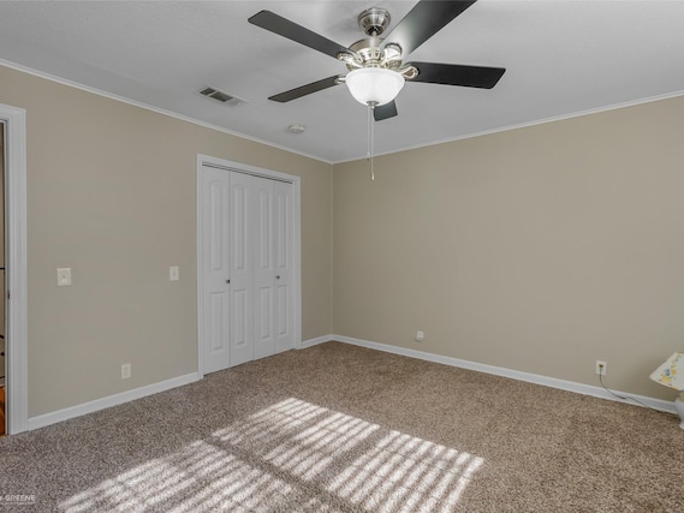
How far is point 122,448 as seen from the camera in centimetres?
230

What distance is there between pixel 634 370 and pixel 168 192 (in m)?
4.18

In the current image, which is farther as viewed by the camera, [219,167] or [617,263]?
[219,167]

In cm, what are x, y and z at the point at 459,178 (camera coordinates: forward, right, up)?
(399, 124, 82)

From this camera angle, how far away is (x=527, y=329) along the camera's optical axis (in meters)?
3.61

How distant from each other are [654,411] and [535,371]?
861 mm

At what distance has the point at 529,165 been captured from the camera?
3.57 metres

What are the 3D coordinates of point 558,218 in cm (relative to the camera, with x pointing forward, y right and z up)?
(343, 194, 35)

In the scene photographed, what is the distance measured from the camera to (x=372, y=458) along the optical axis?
226 cm

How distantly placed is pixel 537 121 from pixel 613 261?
1.39m

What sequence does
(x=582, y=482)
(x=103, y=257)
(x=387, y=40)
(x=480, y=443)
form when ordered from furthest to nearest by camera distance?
(x=103, y=257)
(x=480, y=443)
(x=582, y=482)
(x=387, y=40)

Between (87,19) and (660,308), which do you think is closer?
(87,19)

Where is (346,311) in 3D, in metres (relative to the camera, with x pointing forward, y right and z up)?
(4.97, 0.06, -0.73)

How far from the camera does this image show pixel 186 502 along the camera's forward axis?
1.84 metres

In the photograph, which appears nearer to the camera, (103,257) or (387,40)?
(387,40)

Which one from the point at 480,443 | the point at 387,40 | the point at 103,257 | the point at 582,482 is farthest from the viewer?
the point at 103,257

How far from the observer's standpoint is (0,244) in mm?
4348

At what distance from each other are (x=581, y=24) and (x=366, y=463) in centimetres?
268

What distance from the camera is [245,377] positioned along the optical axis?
3.62 meters

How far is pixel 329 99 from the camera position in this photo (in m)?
2.94

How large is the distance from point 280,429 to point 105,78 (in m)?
2.75

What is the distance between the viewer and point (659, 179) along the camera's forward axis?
2993 mm

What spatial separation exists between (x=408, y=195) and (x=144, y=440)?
3.43 metres
